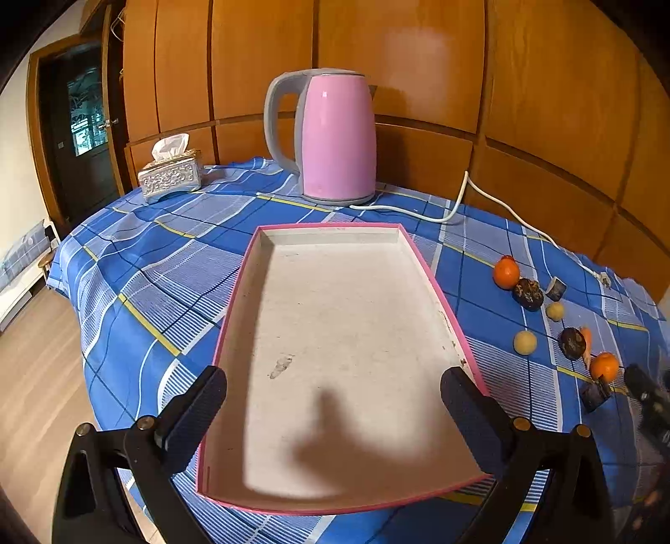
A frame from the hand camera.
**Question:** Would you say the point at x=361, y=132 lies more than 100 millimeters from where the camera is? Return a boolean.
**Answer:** true

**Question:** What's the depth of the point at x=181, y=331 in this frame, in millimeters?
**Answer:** 218 millimeters or so.

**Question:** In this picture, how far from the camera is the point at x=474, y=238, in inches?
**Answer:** The depth is 14.5 inches.

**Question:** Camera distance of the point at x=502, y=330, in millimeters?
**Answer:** Close to 231 millimeters.

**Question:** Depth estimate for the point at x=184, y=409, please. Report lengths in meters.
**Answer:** 0.072 meters or so.

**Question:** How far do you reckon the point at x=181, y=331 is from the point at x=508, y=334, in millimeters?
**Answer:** Around 336 millimeters, point to point.

